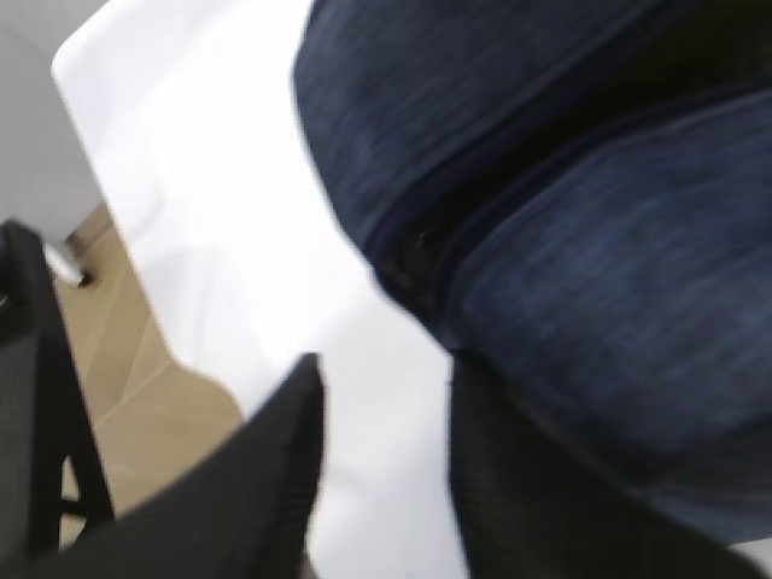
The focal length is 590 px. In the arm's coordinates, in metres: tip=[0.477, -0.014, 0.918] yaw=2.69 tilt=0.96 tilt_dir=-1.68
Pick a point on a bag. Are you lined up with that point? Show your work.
Bag: at (475, 163)
Where the gripper would land if lowered straight down: (534, 472)
Error right in the image ≈ 0.029 m, ignoring height (the point only appears left of the landing spot because of the viewpoint)
Error up in the image ≈ 0.033 m
Image right, in the arm's axes = (cos(yaw), sin(yaw)) = (cos(2.69), sin(2.69)) = (-0.900, 0.436)
Image up, in the arm's axes = (-sin(yaw), cos(yaw)) = (-0.436, -0.900)
Move = error right × image right + error up × image up = 0.029 × (-0.900, 0.436) + 0.033 × (-0.436, -0.900) = (-0.040, -0.017) m
Goal = tip + move = (0.477, -0.014) + (-0.040, -0.017) = (0.437, -0.031) m
Distance to move = √((-0.040)² + (-0.017)²) = 0.043 m
Lined up (within 0.02 m)? 0.043 ≥ 0.02, so no
